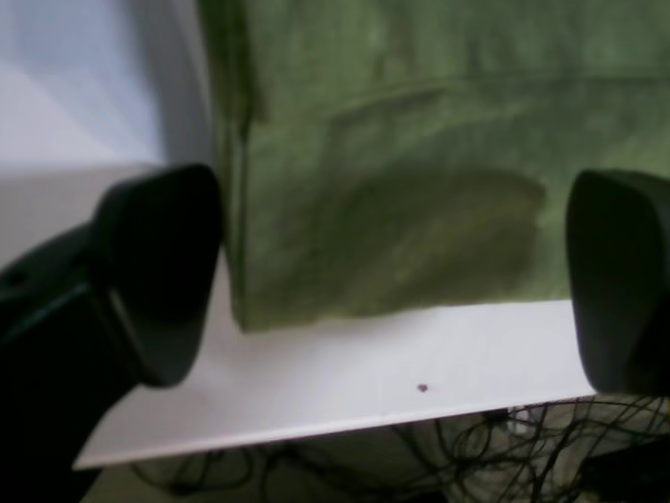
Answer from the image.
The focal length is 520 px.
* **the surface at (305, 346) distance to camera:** 13.5 cm
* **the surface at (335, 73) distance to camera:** 10.8 cm
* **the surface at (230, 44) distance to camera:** 10.8 cm
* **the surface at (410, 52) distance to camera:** 10.9 cm
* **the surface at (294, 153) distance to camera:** 11.3 cm
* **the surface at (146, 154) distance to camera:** 11.7 cm
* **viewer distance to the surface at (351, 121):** 11.2 cm
